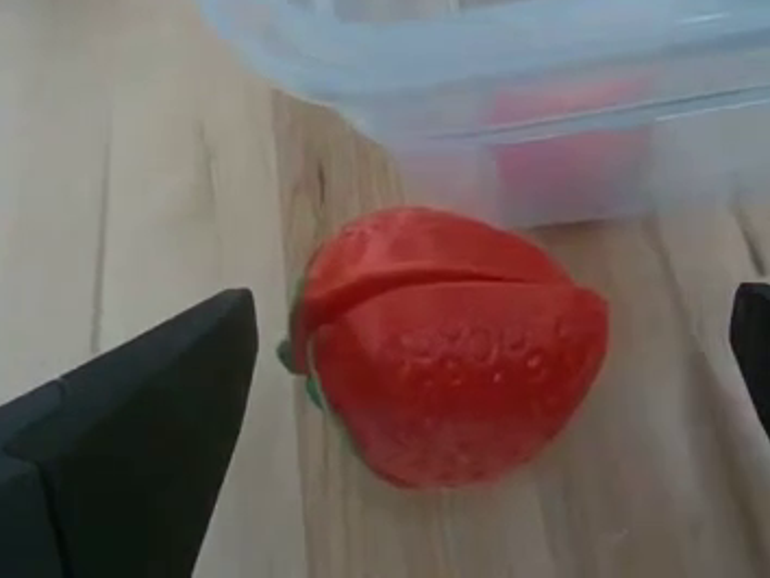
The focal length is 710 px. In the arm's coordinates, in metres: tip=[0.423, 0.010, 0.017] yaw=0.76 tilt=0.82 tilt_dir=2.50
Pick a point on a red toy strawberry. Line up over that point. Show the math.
Red toy strawberry: pixel (449, 348)
Spot straight below the gripper: (497, 313)
Offset right in the image ≈ -0.005 m
Offset up in the image ≈ -0.007 m
Image right, in the arm's axes = (cos(yaw), sin(yaw)) = (cos(0.76), sin(0.76)) = (0.725, 0.689)
Image up, in the arm's axes = (-sin(yaw), cos(yaw)) = (-0.689, 0.725)
Move = offset right · image right + offset up · image up = -0.005 · (0.725, 0.689) + (-0.007) · (-0.689, 0.725) = (0.001, -0.009) m
Target = tip + move = (0.423, 0.010) + (0.001, -0.009) = (0.424, 0.001) m
Distance to move = √(0.001² + (-0.009)²) = 0.009 m
Lined up already (within 0.02 m)? 0.009 < 0.02, so yes
